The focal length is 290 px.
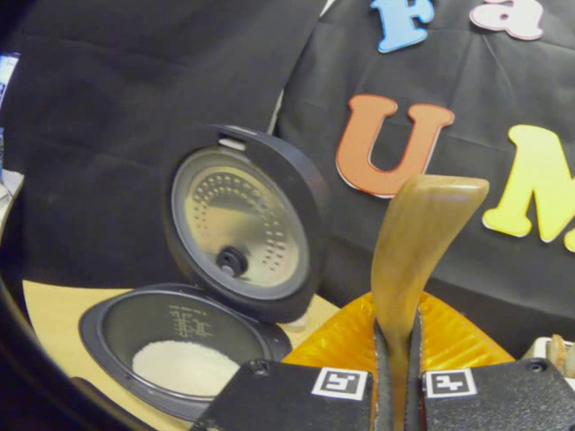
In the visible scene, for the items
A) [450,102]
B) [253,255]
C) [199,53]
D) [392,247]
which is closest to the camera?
[392,247]

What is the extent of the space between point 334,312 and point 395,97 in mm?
694

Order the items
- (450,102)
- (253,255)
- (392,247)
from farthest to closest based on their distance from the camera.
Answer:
(450,102) → (253,255) → (392,247)

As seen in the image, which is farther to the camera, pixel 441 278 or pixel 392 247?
pixel 441 278

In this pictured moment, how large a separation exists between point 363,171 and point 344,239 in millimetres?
224

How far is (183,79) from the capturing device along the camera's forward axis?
747mm

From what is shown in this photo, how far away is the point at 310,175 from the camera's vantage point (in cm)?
24.2

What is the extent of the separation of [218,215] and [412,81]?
699mm

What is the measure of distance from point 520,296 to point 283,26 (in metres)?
1.19

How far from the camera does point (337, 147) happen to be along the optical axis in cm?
81.9

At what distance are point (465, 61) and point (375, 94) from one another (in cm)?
29.6

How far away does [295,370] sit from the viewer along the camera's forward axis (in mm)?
79

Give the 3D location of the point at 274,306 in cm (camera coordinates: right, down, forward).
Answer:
(-2.3, 12.2, 33.0)

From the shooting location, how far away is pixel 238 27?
0.75m

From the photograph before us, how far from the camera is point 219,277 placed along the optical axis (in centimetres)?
36.0

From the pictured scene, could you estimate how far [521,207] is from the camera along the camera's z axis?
0.49 m

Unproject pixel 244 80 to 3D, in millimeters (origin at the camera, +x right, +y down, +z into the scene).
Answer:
(-173, -474, 834)

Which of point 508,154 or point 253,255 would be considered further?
point 508,154

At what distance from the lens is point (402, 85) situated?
69.4 cm

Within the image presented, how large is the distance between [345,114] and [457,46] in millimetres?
422

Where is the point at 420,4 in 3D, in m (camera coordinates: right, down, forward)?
(0.377, -0.812, 0.638)

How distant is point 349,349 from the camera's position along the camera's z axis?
96mm

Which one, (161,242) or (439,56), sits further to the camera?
(161,242)
